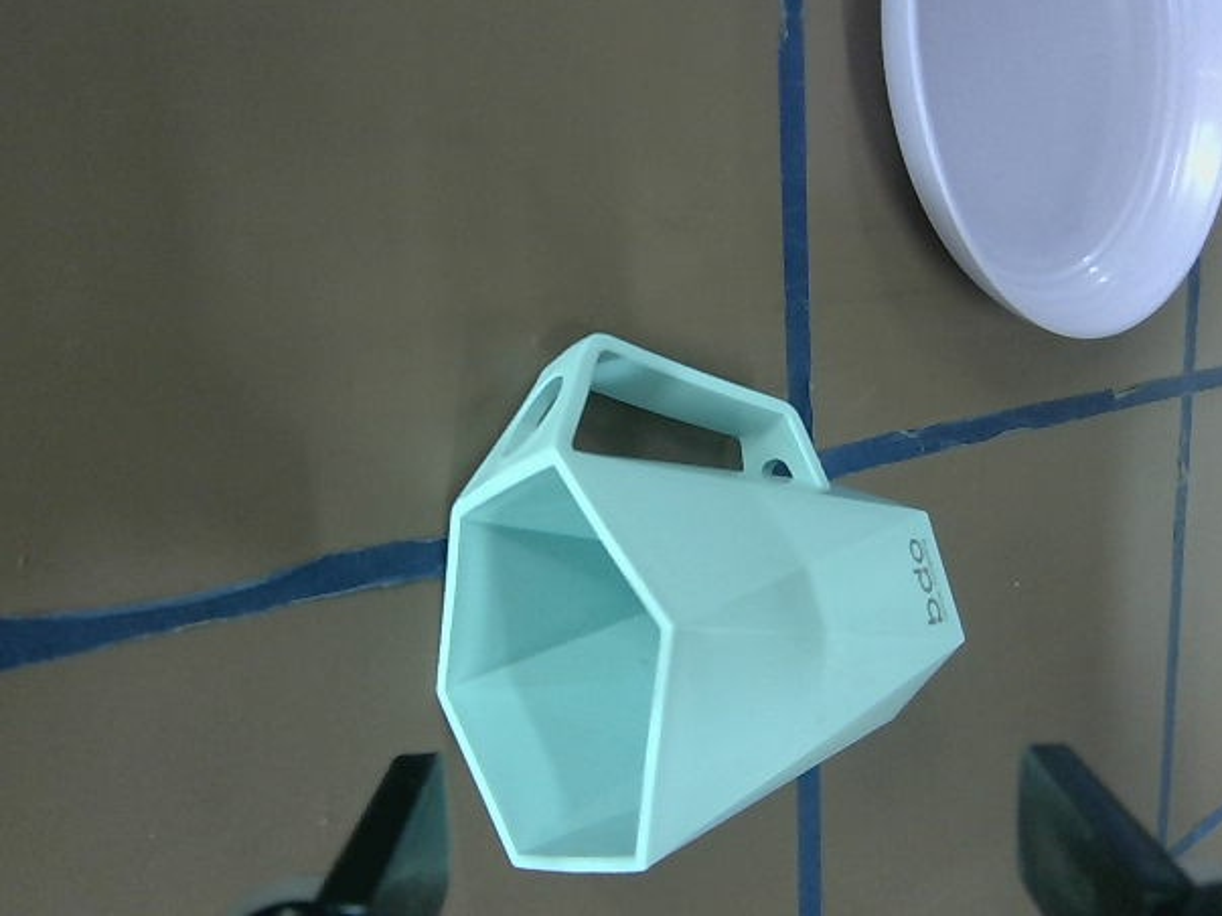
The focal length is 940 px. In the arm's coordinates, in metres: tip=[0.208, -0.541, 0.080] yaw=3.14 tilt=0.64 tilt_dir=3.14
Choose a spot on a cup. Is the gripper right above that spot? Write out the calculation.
Cup: at (690, 653)
Going straight down, the gripper lands at: (693, 752)
Error right in the picture: about 0.000 m
Error up in the picture: about 0.018 m
Picture right, in the arm's axes = (cos(yaw), sin(yaw)) = (cos(3.14), sin(3.14)) = (-1.000, 0.002)
Picture up, in the arm's axes = (-sin(yaw), cos(yaw)) = (-0.002, -1.000)
Move = error right * picture right + error up * picture up = 0.000 * (-1.000, 0.002) + 0.018 * (-0.002, -1.000) = (0.000, -0.018) m
Target = tip + move = (0.208, -0.541) + (0.000, -0.018) = (0.208, -0.559) m
Distance to move = sqrt(0.000^2 + (-0.018)^2) = 0.018 m
Lined up (within 0.02 m)? 0.018 < 0.02, so yes
